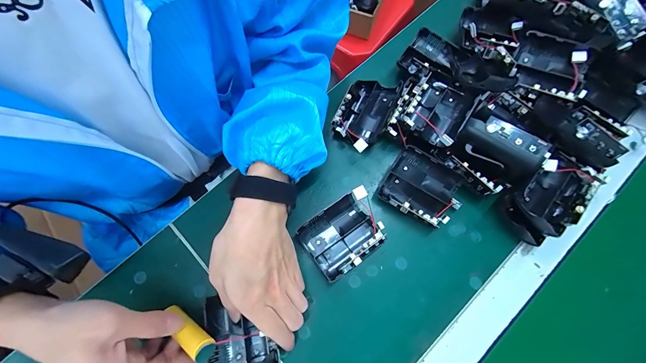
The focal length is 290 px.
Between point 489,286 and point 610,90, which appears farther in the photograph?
point 610,90

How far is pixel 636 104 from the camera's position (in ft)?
1.159

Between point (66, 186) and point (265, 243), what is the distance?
19.7 centimetres

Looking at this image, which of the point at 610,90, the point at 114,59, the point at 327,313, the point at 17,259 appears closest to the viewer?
the point at 114,59

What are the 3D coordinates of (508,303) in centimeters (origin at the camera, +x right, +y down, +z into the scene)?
(20.0, 13.2, 30.8)

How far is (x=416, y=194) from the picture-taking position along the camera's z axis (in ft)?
1.076

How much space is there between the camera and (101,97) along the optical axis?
0.211 meters

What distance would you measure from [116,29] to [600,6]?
518 mm

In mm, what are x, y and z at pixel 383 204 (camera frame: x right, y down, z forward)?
(73, 28, 348)

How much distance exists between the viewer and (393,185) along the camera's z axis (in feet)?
1.115

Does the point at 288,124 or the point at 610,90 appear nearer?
the point at 288,124

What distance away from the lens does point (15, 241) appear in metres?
0.240

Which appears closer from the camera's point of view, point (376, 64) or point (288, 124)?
point (288, 124)

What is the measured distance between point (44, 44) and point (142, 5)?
0.065 m

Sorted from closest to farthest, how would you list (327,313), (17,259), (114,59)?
(114,59)
(17,259)
(327,313)

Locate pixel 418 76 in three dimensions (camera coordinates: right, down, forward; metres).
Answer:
(0.120, -0.132, 0.357)

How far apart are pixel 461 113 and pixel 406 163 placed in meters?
0.089

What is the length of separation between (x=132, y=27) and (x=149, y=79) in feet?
0.113

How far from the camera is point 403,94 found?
1.126ft

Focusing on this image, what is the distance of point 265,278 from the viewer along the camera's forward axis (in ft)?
0.860

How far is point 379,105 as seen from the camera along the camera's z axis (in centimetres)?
36.4

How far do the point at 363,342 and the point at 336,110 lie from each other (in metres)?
0.267

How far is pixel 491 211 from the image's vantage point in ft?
1.093
